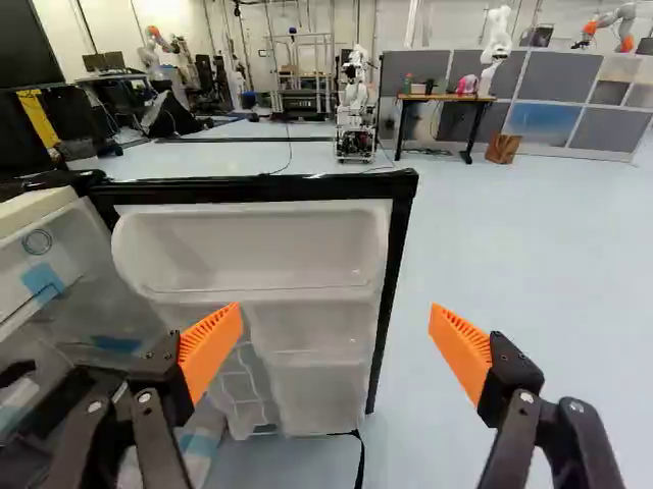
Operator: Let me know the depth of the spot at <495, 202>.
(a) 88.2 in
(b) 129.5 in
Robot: (a) 88.2 in
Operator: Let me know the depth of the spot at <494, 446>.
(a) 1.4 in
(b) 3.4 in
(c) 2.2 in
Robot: (b) 3.4 in
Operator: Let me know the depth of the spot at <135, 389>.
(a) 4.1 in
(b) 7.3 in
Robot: (a) 4.1 in
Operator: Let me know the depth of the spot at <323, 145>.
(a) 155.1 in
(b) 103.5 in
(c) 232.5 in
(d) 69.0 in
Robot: (a) 155.1 in
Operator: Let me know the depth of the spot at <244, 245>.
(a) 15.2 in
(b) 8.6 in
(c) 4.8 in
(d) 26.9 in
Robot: (a) 15.2 in
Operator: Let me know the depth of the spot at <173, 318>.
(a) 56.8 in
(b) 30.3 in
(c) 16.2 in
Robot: (c) 16.2 in
